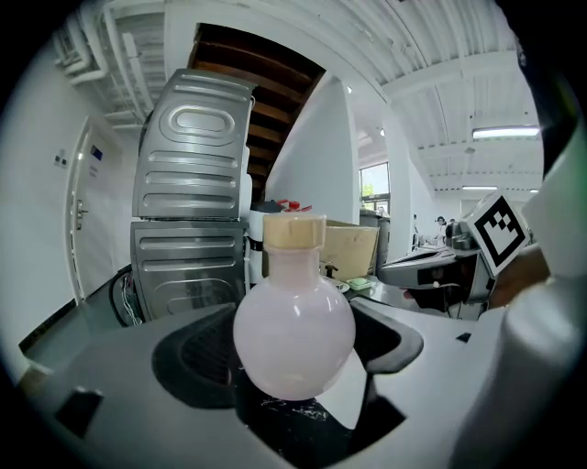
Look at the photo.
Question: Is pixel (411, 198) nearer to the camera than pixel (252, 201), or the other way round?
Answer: Pixel (411, 198).

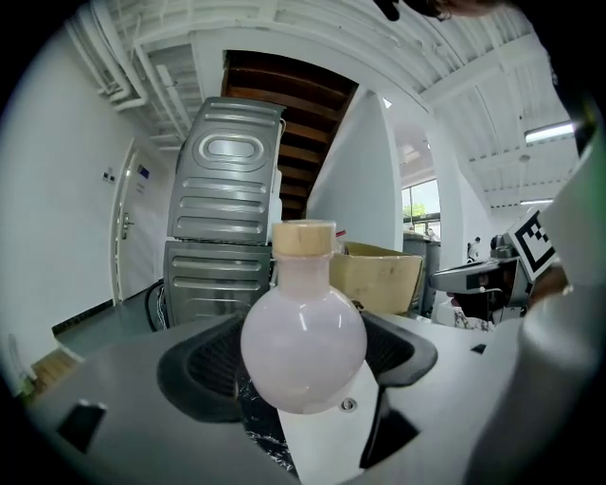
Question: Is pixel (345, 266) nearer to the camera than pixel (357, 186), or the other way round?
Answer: Pixel (345, 266).

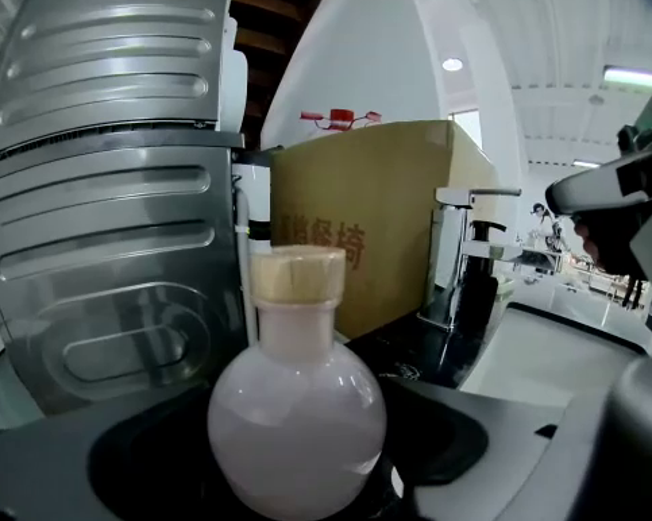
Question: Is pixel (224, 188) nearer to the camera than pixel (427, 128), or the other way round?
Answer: Pixel (427, 128).

